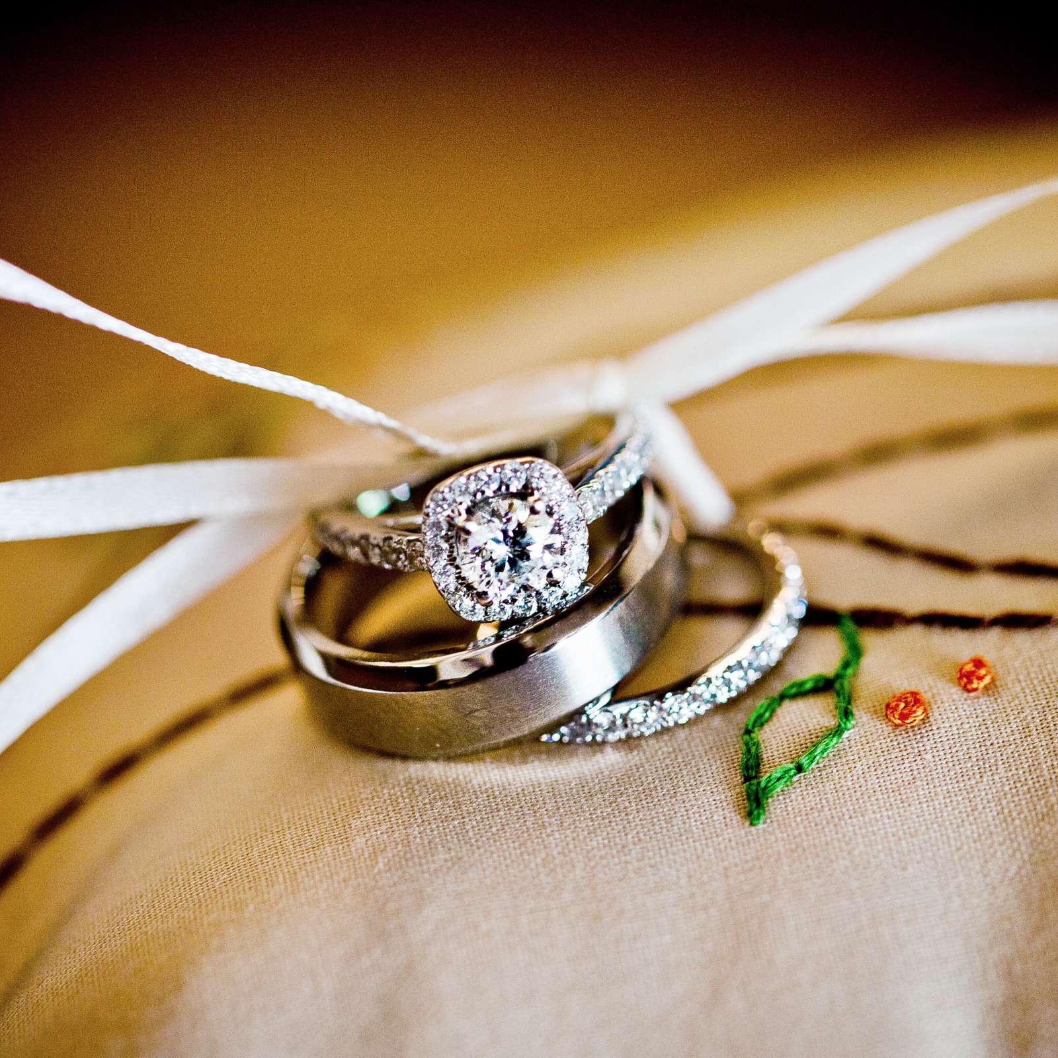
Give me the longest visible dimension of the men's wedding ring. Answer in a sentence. The true length of the men's wedding ring, not its pixel size, is 2.1 centimetres.
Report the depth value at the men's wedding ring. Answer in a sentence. From the lens, the men's wedding ring is about 6.1 centimetres away.
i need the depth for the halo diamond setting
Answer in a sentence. In this image, the depth of the halo diamond setting is roughly 6.1 centimetres.
